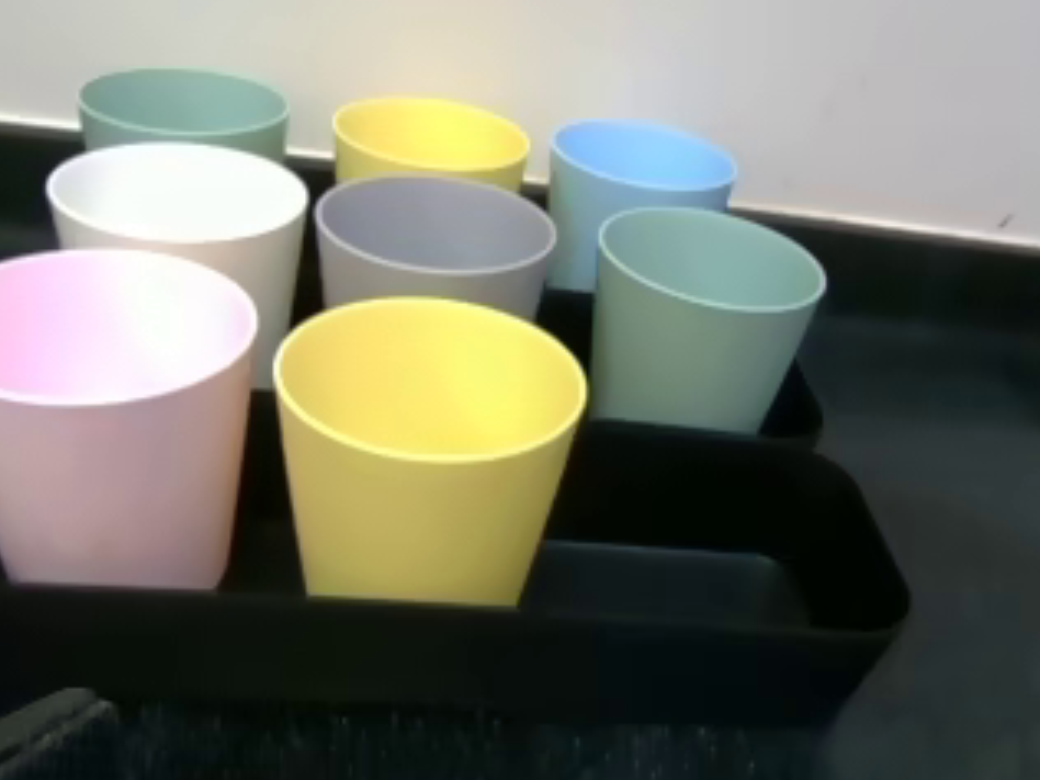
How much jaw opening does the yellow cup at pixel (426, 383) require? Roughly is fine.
Looks like 7 cm.
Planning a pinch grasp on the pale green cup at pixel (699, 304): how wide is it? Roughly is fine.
Probably around 6 cm.
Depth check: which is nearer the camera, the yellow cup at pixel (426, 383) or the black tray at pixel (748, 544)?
The closer one is the yellow cup.
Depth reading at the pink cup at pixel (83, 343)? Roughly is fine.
About 28 cm.
